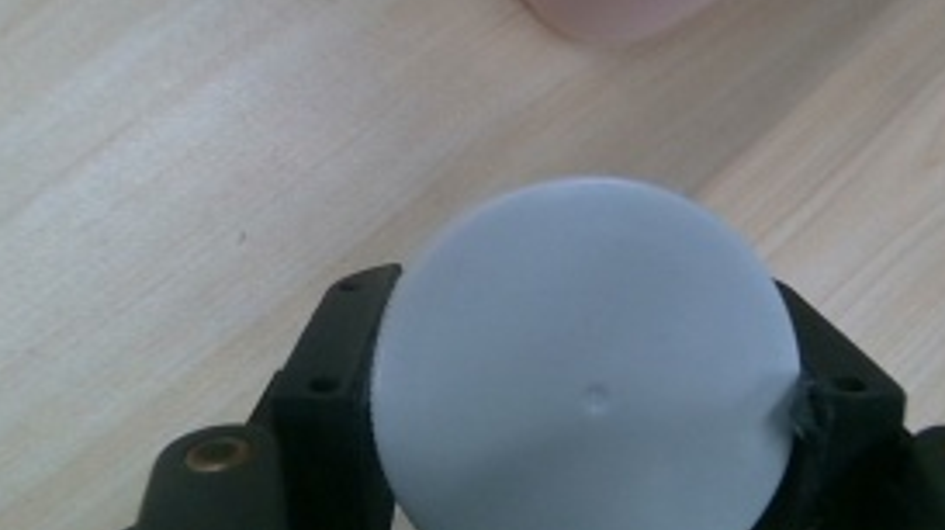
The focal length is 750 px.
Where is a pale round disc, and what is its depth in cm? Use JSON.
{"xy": [586, 368], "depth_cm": 7.5}
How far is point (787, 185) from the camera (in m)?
0.187
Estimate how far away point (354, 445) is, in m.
0.076
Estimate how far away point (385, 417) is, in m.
0.076
